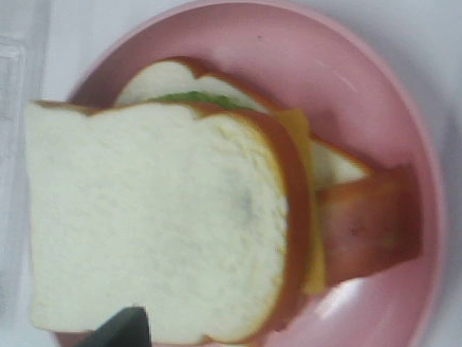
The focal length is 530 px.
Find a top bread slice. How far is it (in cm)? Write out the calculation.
Position in the image: (169, 208)
Edge pixels: (167, 104), (167, 342)
Apparent span = 342 - 104 = 238 px
Real span ~ 9.8 cm
Depth = focal length * real span / apparent span = 530 * 9.8 / 238 = 21.8 cm
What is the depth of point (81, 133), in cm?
22.7
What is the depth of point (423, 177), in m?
0.215
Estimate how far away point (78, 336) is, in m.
0.267
